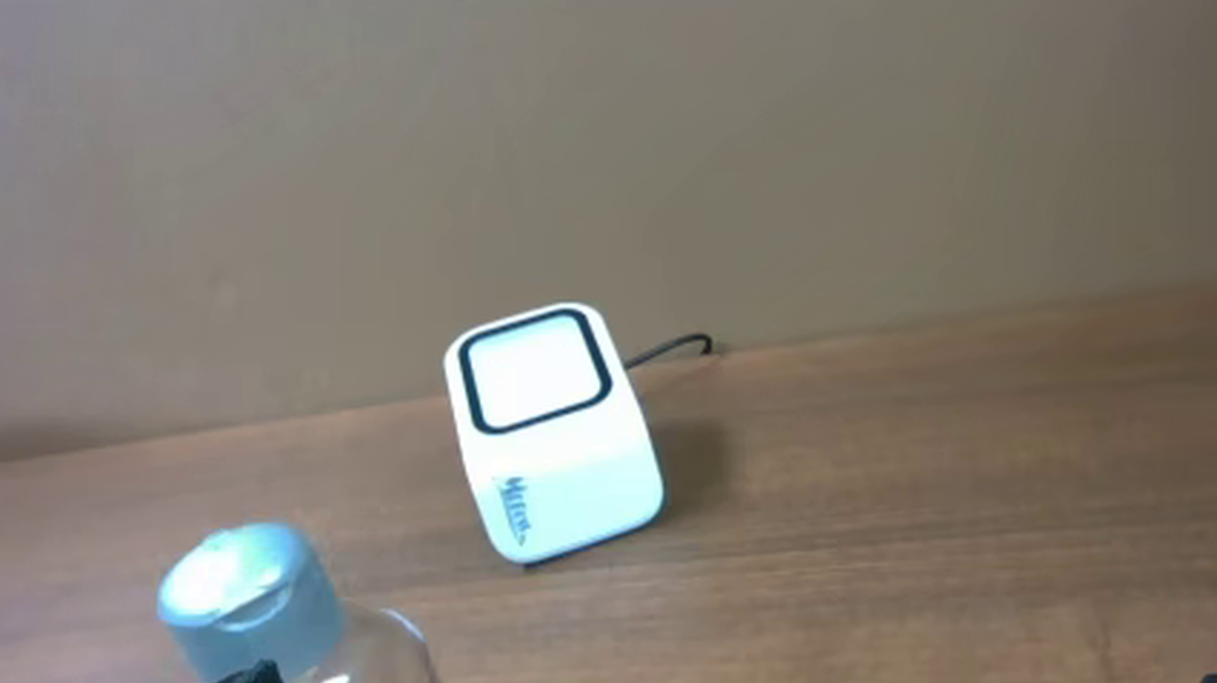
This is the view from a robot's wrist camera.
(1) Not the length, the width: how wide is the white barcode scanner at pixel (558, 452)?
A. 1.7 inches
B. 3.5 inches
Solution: B.
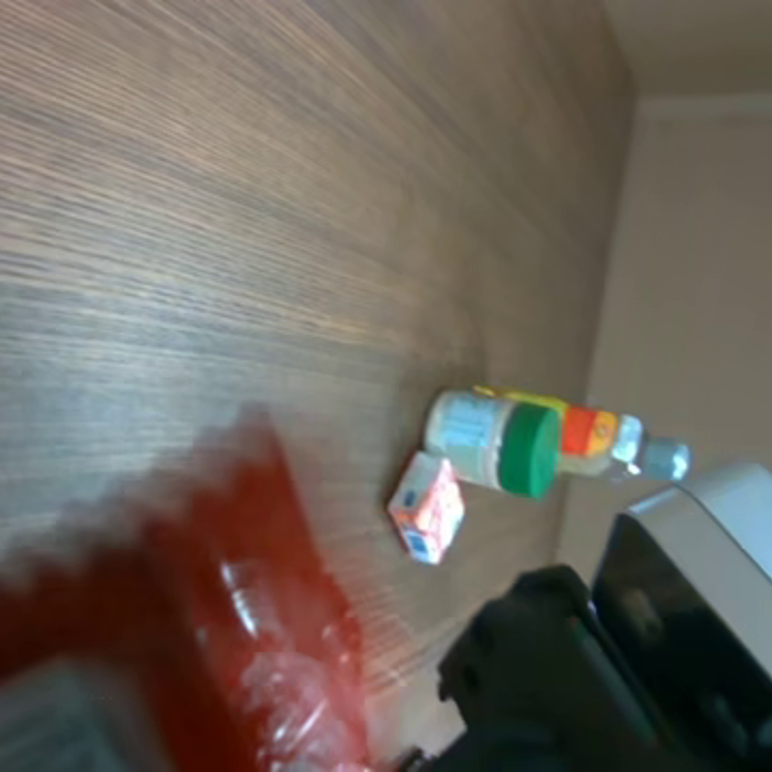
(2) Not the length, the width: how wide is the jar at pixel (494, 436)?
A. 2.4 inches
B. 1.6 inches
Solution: A.
